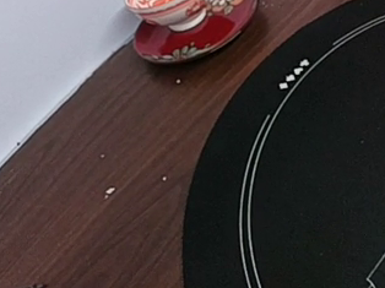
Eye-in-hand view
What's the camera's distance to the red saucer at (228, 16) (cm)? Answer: 46.3 cm
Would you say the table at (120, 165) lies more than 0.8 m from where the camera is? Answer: nope
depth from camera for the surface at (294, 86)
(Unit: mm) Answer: 357 mm
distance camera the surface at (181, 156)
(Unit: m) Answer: 0.364 m
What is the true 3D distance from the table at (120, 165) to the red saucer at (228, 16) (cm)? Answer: 21.5 cm
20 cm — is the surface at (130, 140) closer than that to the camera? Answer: nope
